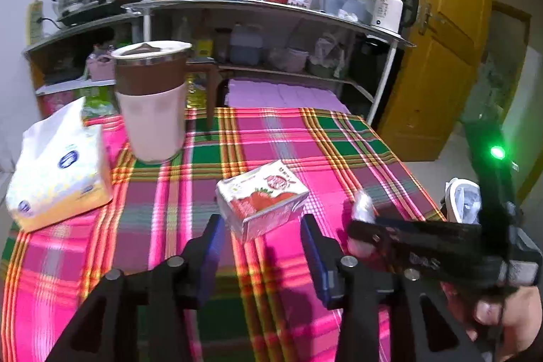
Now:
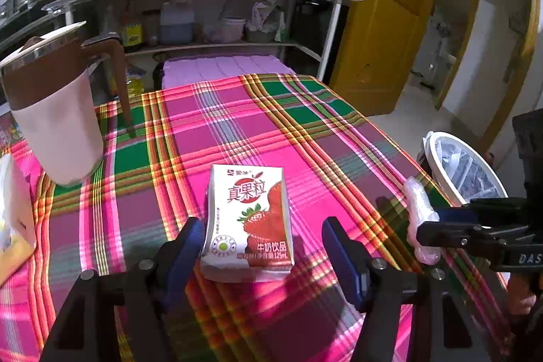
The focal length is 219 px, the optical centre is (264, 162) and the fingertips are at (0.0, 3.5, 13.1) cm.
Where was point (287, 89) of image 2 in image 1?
[336, 125]
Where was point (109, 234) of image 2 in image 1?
[181, 203]
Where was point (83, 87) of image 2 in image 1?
[182, 93]
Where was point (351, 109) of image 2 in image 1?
[386, 149]
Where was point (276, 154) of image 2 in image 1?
[318, 174]
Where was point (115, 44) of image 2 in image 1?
[212, 67]
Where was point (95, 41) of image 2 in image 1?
[197, 61]
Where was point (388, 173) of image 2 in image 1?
[405, 205]
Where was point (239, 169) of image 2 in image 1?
[290, 179]
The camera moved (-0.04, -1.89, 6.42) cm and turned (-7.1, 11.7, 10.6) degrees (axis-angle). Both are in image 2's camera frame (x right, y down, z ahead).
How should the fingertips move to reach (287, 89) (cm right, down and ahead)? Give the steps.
Same point in image 1: (336, 125)
Lens distortion: small
Without the rotation = (336, 125) rotated by (7.1, -11.7, -10.6) degrees = (280, 90)
Disparity in x = 280 - 287 = -7 px, too small to triangulate
Estimated depth ≈ 31.7 cm
Right of the camera ≈ 3.5 cm
Down from the camera ≈ -11.0 cm
Offset = (right, down, depth) - fingertips = (3.5, -11.0, 31.7) - (0.0, 3.5, 13.1) = (3.5, -14.5, 18.6) cm
Between the fingers? no
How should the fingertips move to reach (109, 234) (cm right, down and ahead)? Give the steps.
Same point in image 1: (181, 203)
Lens distortion: too large to triangulate
Estimated depth ≈ 12.7 cm
Right of the camera ≈ -11.7 cm
Down from the camera ≈ 5.4 cm
Offset = (right, down, depth) - fingertips = (-11.7, 5.4, 12.7) - (0.0, 3.5, 13.1) = (-11.7, 1.9, -0.4) cm
Between the fingers? no
